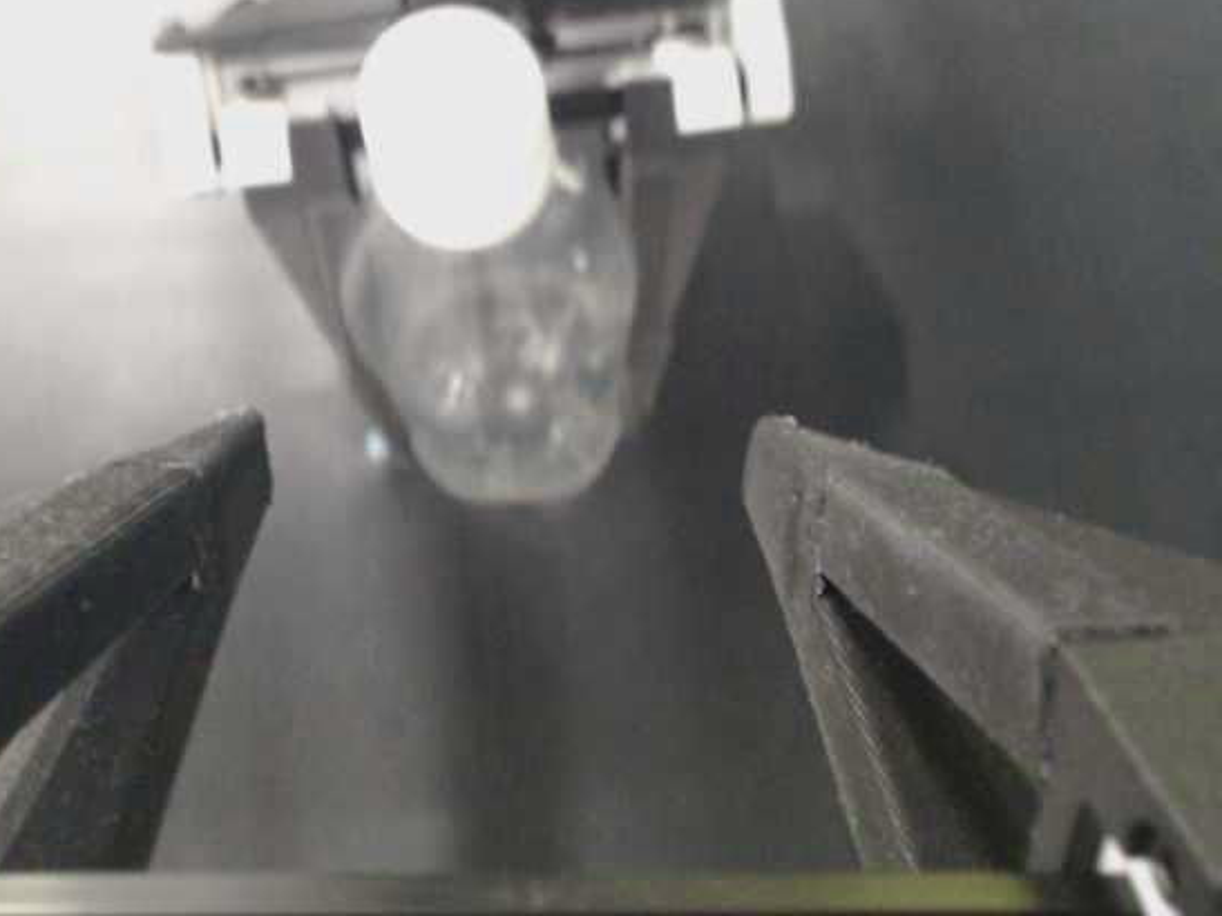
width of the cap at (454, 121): 3 cm
